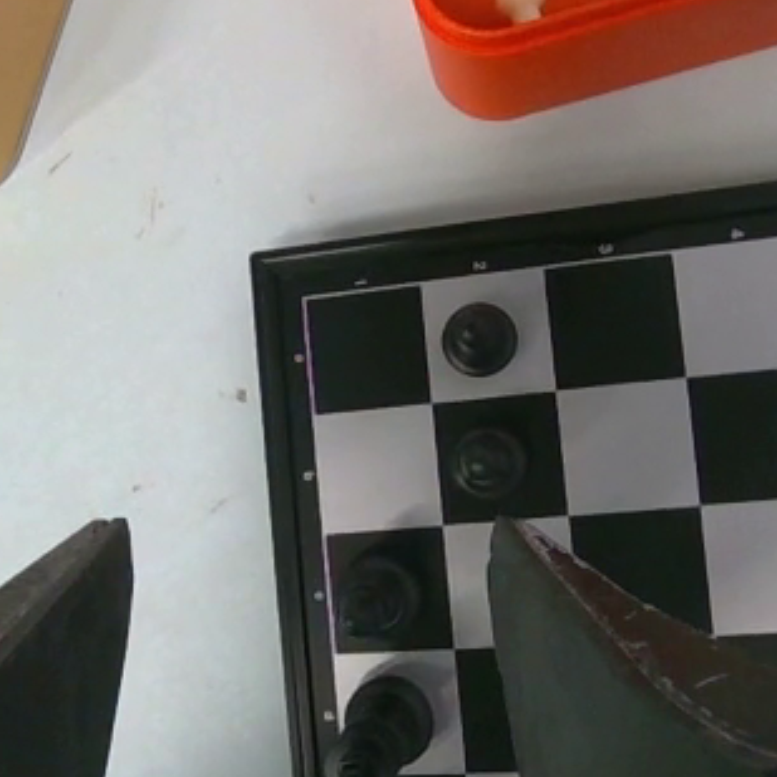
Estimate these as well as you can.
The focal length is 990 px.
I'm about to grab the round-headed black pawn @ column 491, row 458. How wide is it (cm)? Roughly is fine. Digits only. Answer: 2
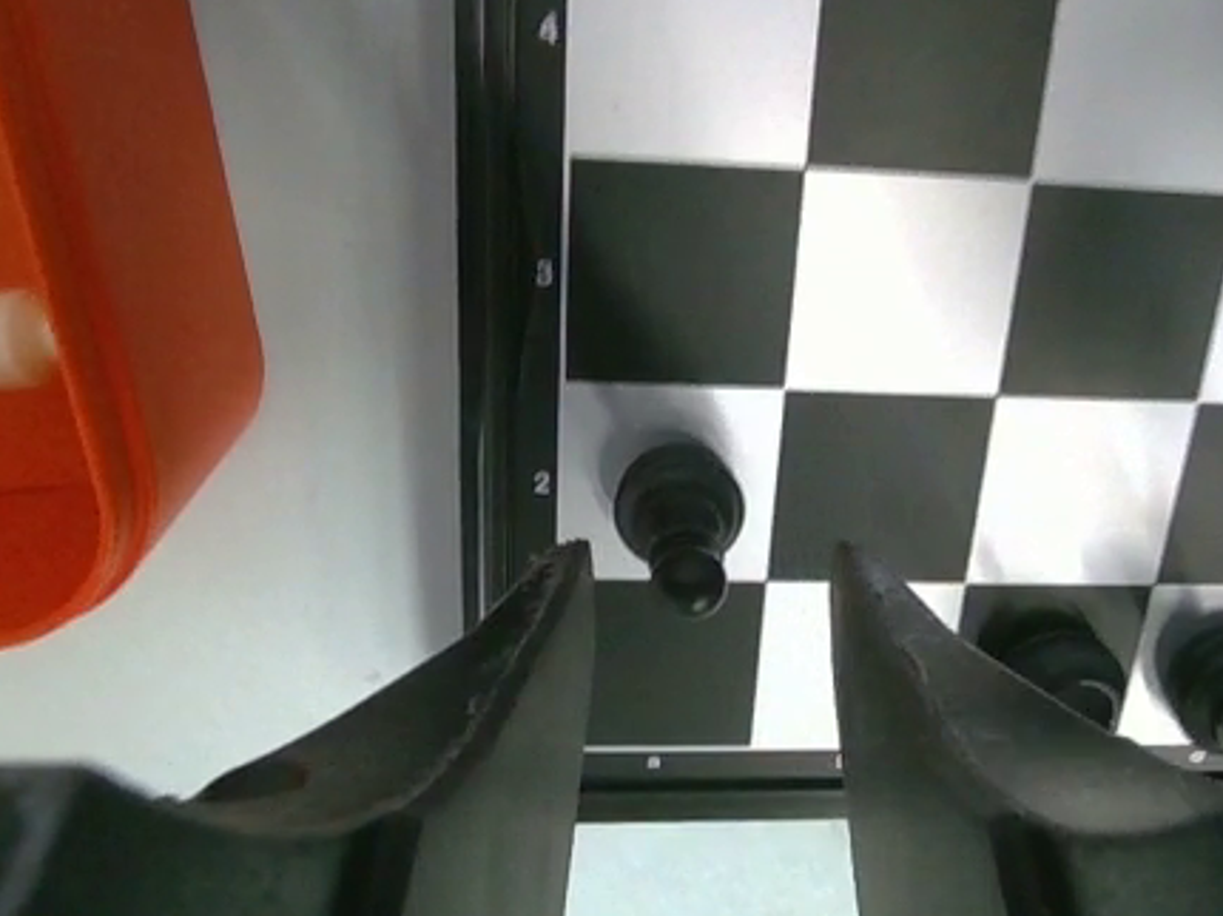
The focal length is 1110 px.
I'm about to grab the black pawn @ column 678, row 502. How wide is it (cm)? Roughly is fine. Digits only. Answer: 2
